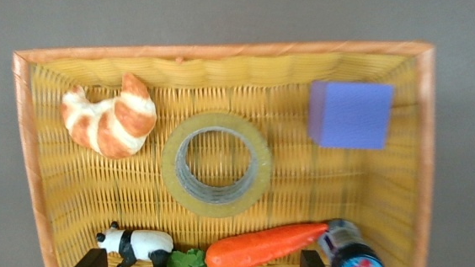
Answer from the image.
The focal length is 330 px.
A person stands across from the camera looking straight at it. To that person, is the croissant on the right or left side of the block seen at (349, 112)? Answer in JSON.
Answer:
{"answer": "right"}
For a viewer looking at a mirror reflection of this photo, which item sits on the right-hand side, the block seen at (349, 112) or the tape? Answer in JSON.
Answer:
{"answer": "the tape"}
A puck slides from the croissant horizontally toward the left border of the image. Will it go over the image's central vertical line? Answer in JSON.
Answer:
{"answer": "no"}
